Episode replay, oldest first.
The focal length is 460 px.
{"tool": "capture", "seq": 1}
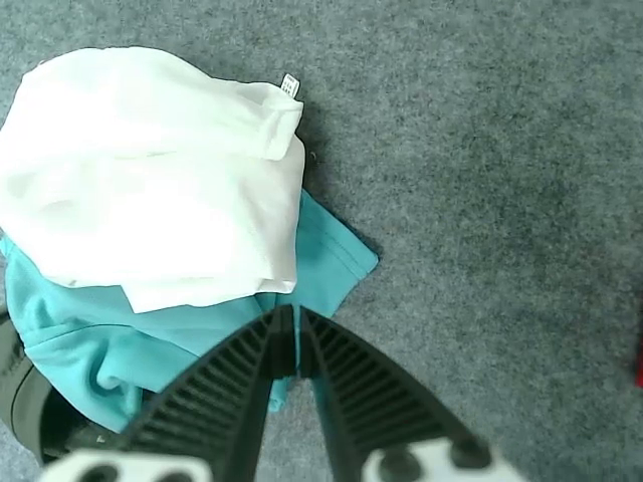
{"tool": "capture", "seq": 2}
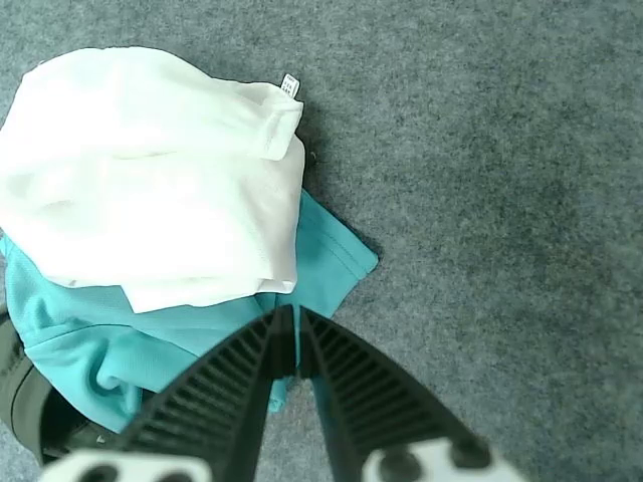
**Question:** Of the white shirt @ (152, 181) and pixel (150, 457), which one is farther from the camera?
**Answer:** white shirt @ (152, 181)

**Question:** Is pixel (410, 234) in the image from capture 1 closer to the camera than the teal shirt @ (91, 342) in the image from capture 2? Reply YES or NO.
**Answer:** NO

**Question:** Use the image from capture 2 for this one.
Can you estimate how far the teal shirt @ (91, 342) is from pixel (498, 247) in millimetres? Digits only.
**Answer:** 225

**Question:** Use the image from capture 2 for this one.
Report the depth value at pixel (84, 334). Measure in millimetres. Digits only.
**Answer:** 231

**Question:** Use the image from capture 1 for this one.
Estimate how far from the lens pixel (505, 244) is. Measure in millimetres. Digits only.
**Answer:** 264

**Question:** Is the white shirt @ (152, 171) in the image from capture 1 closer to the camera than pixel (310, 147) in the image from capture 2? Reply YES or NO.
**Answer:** YES

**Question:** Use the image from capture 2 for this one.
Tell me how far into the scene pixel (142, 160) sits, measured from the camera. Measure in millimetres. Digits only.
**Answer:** 206

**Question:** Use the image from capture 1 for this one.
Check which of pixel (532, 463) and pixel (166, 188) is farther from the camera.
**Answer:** pixel (532, 463)

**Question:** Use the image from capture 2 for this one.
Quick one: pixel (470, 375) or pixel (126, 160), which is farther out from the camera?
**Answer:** pixel (470, 375)

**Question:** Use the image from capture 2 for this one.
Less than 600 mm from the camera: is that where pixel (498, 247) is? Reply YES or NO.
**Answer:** YES

